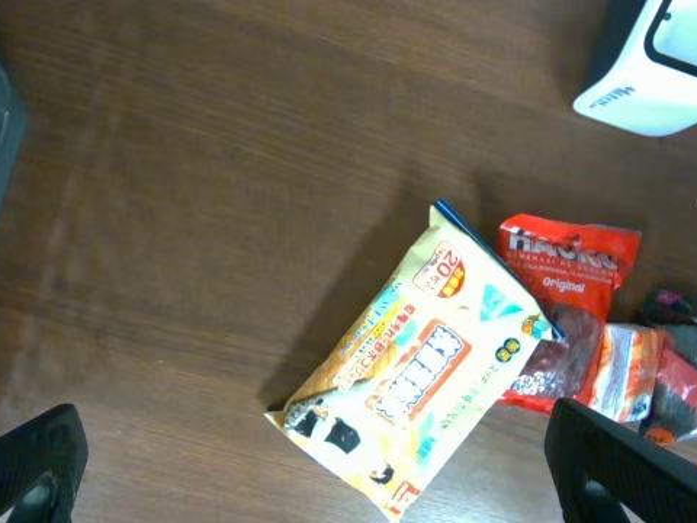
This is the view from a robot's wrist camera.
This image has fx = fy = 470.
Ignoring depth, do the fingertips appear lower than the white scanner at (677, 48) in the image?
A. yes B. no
A. yes
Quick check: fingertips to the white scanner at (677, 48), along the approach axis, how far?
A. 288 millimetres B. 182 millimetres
A. 288 millimetres
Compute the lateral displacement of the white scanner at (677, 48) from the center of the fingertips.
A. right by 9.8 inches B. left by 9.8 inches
A. right by 9.8 inches
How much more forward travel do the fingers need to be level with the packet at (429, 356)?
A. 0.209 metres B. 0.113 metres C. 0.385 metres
A. 0.209 metres
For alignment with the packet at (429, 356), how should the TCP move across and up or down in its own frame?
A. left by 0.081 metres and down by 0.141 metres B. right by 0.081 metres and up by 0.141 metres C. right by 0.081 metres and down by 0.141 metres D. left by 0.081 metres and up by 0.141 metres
C. right by 0.081 metres and down by 0.141 metres
